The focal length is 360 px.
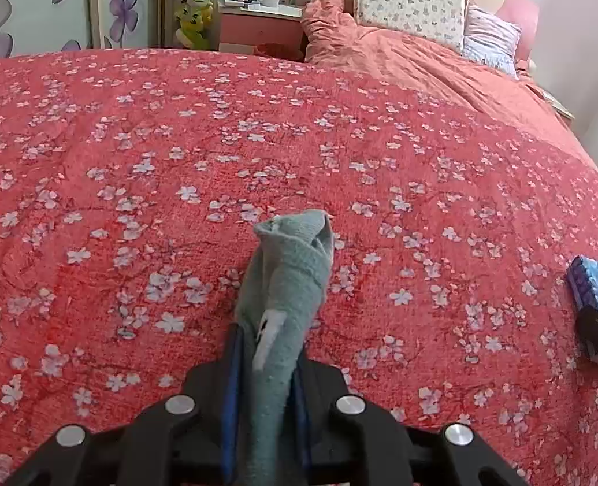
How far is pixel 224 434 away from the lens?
6.5cm

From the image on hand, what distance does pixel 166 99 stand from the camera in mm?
234

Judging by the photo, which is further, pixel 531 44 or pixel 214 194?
pixel 531 44

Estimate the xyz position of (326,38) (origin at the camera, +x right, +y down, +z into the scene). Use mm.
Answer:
(123, -792, 1220)

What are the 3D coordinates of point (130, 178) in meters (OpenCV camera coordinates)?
(-0.089, -0.035, 0.173)

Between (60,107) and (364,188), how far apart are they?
8.94 inches

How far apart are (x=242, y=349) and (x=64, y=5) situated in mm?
1336

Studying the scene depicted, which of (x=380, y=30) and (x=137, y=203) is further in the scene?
(x=380, y=30)

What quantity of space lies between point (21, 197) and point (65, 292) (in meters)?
0.075

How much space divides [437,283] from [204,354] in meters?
0.116

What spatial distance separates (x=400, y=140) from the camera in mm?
256

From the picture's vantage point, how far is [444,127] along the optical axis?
297mm

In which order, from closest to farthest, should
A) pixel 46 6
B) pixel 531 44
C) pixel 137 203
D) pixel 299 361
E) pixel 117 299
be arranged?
1. pixel 299 361
2. pixel 117 299
3. pixel 137 203
4. pixel 46 6
5. pixel 531 44

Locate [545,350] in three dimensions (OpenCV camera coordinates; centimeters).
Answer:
(13.7, 5.6, 15.5)

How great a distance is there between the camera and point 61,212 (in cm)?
14.8

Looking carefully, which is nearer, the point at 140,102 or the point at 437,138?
the point at 140,102

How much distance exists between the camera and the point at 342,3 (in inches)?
60.05

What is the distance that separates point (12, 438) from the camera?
7.9cm

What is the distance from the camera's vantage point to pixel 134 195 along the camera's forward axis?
165 millimetres

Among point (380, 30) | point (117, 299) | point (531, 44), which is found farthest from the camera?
point (531, 44)

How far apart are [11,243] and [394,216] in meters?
0.201

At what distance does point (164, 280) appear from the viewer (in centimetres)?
13.8

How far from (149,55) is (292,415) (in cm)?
34.3
